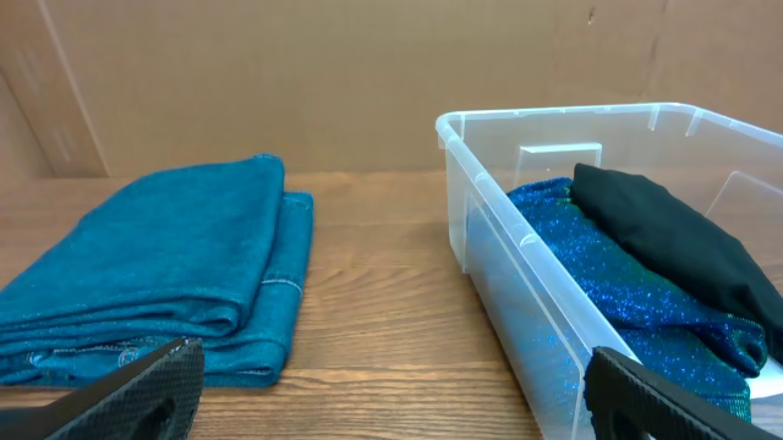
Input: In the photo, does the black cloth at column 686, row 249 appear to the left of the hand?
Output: no
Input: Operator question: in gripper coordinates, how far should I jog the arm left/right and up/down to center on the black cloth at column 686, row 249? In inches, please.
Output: right: 8.4 in; down: 2.8 in
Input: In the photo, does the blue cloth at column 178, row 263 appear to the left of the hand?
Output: yes
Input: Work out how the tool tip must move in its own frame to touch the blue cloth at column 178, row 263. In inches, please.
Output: left: 7.0 in; down: 4.1 in; forward: 8.1 in
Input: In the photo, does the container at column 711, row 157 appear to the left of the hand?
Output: no
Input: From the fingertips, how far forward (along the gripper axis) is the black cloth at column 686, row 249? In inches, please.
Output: 6.9 in
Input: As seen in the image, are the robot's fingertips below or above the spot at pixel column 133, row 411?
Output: above
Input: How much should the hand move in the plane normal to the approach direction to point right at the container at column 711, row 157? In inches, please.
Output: right: 12.1 in; down: 1.6 in
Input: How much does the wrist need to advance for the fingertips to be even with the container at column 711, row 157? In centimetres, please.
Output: 30.0 cm
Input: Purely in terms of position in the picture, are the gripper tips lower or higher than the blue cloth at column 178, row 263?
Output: lower
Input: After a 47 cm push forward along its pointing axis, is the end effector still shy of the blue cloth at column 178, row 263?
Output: no
